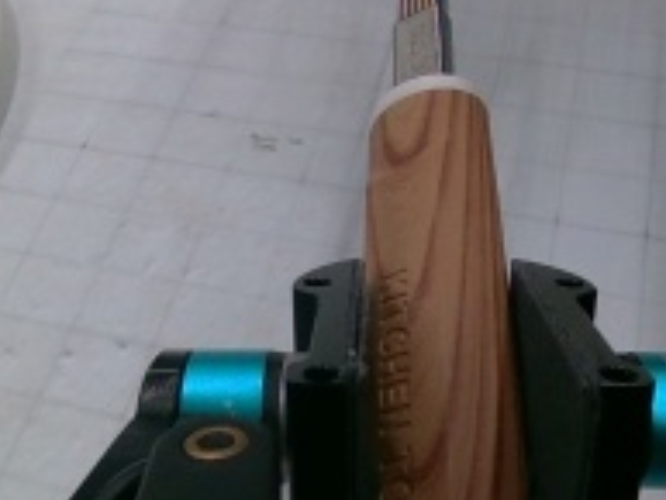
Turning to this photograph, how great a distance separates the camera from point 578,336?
0.076 meters

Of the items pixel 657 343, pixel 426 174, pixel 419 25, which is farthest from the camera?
pixel 657 343

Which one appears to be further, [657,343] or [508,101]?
[508,101]

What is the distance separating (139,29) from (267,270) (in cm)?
11.1

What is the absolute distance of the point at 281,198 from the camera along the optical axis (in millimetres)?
215

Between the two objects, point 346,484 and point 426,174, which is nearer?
point 346,484

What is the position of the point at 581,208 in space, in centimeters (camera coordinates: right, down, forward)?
(6.8, -1.1, 20.2)

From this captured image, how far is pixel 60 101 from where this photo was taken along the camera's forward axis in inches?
9.71

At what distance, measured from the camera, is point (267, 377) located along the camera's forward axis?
0.075 metres

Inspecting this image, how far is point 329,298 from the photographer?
85mm

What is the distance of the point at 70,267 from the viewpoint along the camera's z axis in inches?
8.27

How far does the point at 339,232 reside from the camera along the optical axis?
0.678ft

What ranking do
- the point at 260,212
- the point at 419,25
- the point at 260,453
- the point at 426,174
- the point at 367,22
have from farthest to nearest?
1. the point at 367,22
2. the point at 260,212
3. the point at 419,25
4. the point at 426,174
5. the point at 260,453

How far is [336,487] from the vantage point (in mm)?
70

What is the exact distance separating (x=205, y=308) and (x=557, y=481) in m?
0.138

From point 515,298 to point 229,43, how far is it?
187mm

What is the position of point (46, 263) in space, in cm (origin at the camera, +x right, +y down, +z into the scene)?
(-7.9, 0.4, 21.2)

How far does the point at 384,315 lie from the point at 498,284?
0.014 meters

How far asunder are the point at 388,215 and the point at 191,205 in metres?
0.132

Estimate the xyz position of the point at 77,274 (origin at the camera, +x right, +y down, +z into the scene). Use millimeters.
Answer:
(-70, 7, 209)

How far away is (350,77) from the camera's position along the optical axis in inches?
9.39

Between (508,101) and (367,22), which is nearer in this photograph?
(508,101)

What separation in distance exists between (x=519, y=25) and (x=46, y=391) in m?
0.179
